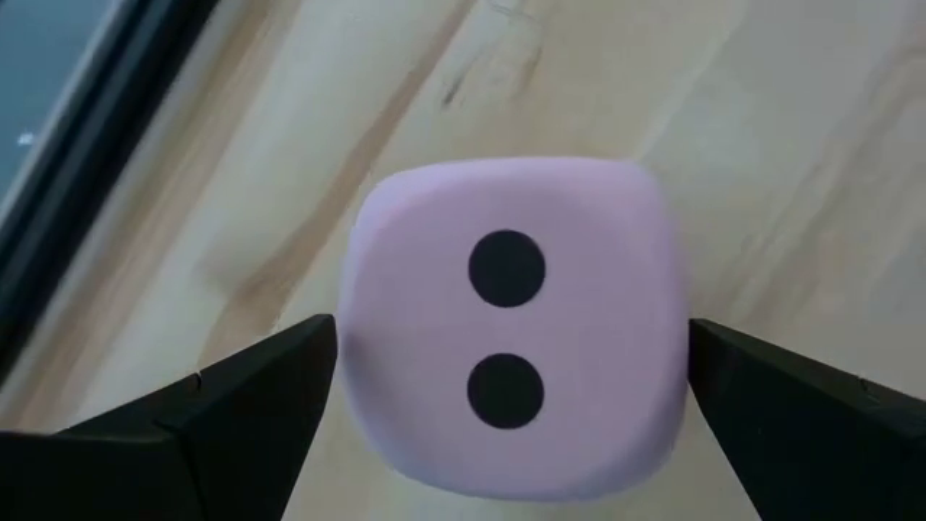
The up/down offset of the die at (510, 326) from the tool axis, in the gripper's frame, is 0.010 m up.
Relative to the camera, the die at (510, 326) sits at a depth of 0.098 m.
